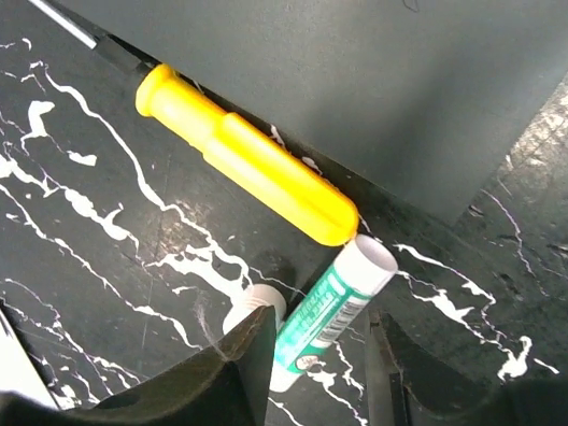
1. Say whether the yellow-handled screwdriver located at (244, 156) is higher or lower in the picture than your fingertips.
Higher
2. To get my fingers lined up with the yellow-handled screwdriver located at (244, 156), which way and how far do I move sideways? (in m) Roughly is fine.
Left 0.02 m
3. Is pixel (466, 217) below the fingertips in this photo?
No
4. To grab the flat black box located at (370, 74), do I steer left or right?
Right
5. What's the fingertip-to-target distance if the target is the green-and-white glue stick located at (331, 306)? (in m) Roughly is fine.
About 0.02 m
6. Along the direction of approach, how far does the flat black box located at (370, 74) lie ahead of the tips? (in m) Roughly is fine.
About 0.04 m
